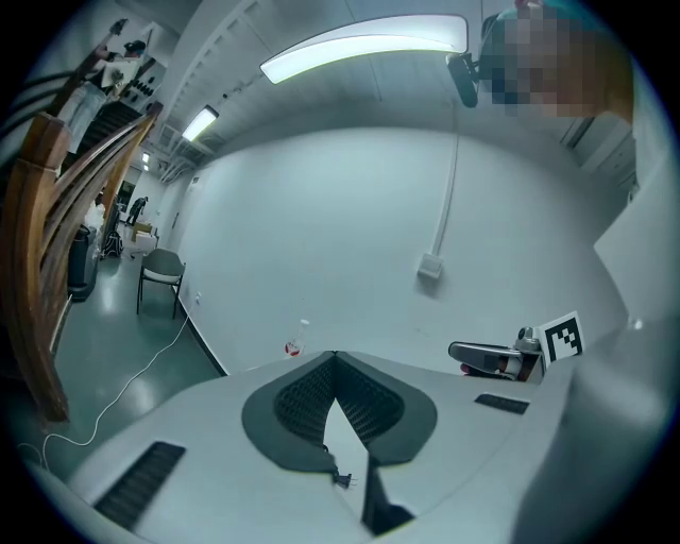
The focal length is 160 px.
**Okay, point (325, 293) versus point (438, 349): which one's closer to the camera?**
Point (438, 349), it seems.

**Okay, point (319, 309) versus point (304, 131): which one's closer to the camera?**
Point (319, 309), it seems.

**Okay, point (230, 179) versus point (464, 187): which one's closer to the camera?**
Point (464, 187), it seems.

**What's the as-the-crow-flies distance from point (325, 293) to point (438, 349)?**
I get 56.1 centimetres.

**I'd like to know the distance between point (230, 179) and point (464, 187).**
About 219.7 centimetres, straight-line.

